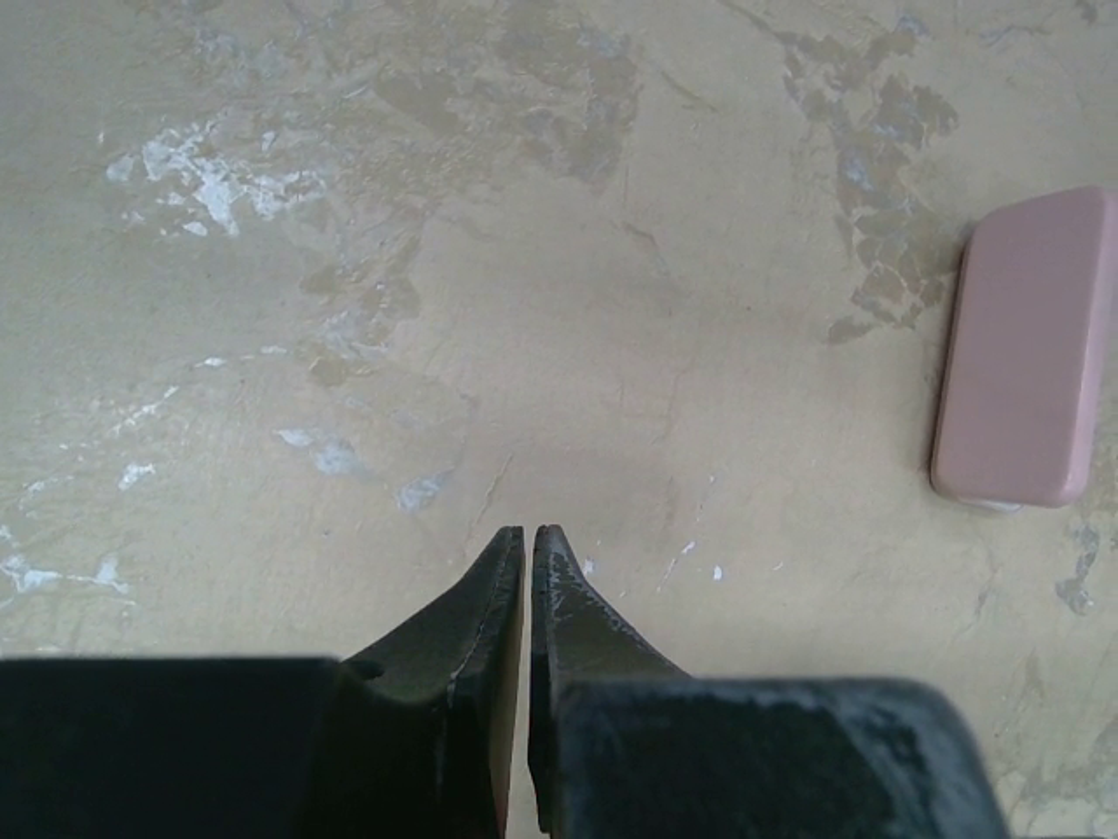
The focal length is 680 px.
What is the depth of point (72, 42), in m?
0.25
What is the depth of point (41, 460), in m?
0.25
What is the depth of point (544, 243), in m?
0.32
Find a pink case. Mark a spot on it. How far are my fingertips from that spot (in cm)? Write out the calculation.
Where the fingertips would meet: at (530, 540), depth ≈ 14.8 cm
Pink case: at (1026, 371), depth ≈ 34.1 cm
Ahead = object depth - fingertip depth = 34.1 - 14.8 = 19.3 cm
Right of the fingertips ≈ 24.1 cm
Down from the fingertips ≈ -5.2 cm
Distance = sqrt(ahead^2 + right^2 + down^2) = sqrt(19.3^2 + 24.1^2 + (-5.2)^2) = 31.3 cm
